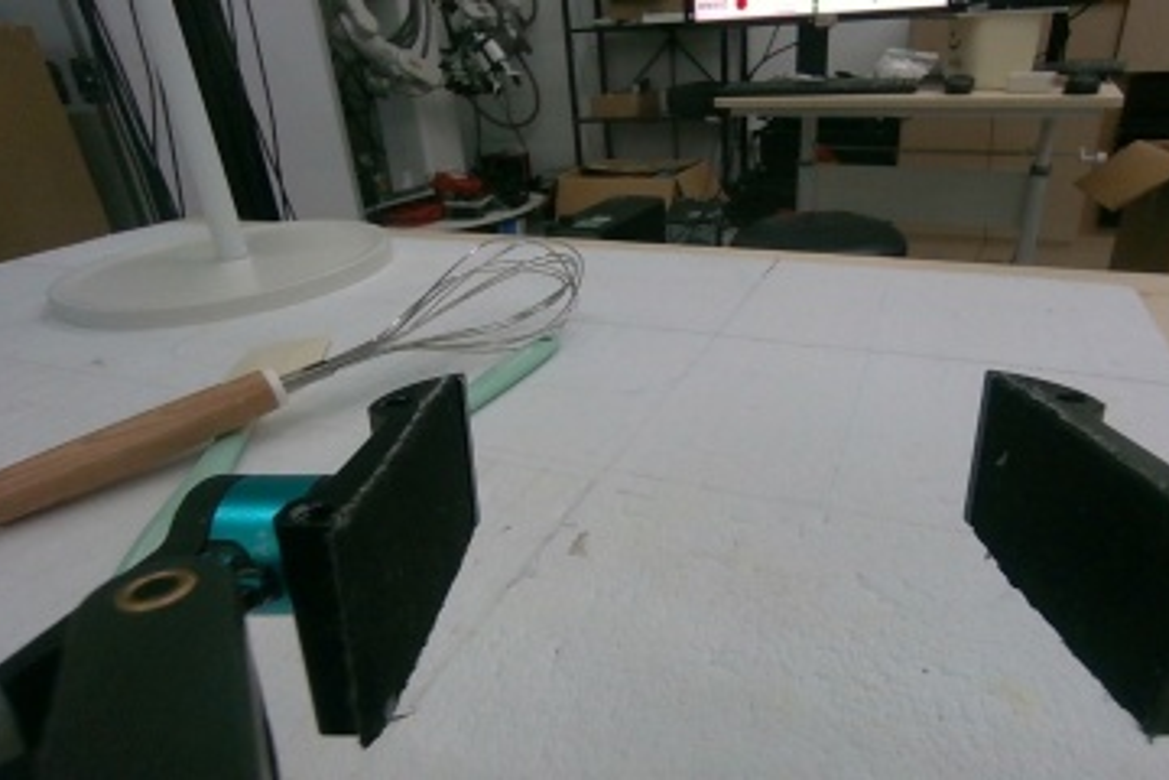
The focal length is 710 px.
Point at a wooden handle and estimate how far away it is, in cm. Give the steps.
Location: (134, 446)
Edges: (109, 426), (129, 477)
Span in pixels = sqrt((129 - 109)**2 + (477 - 426)**2) = 55 px
Physical span ~ 1.9 cm
Depth = focal length * physical span / span in pixels = 710 * 1.9 / 55 = 24.5 cm
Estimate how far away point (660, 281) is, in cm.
42.5
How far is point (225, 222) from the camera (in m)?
0.469
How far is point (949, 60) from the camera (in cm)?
154.6
